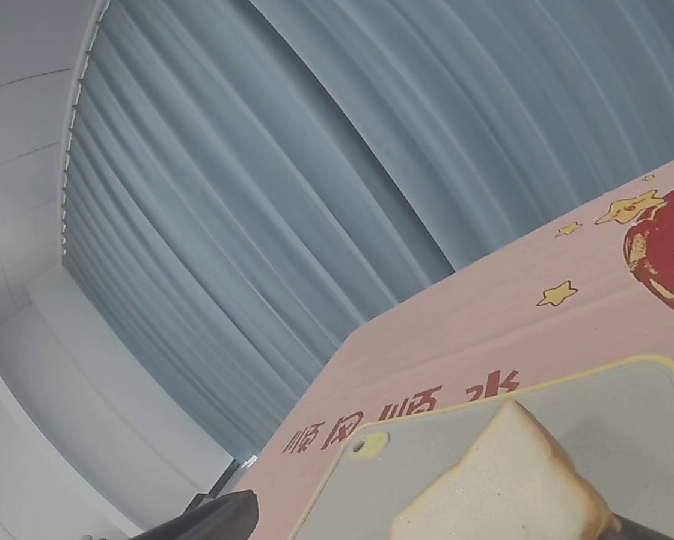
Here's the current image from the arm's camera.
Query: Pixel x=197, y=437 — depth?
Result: Approximately 112.5 in
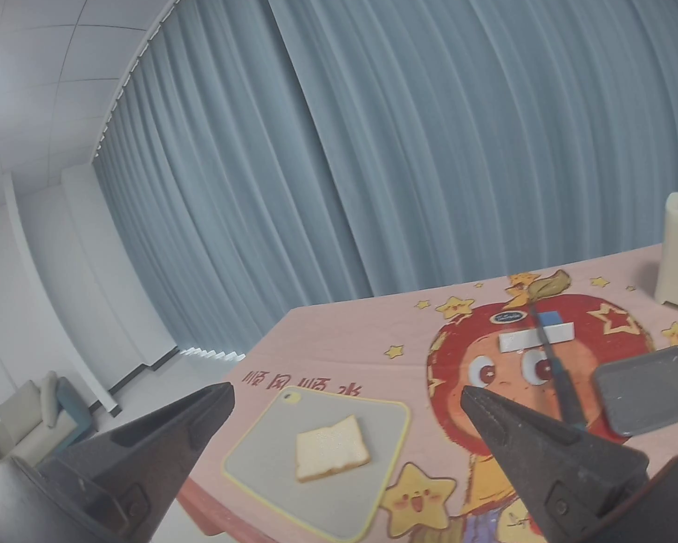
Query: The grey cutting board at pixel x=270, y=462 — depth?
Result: Approximately 11.3 in
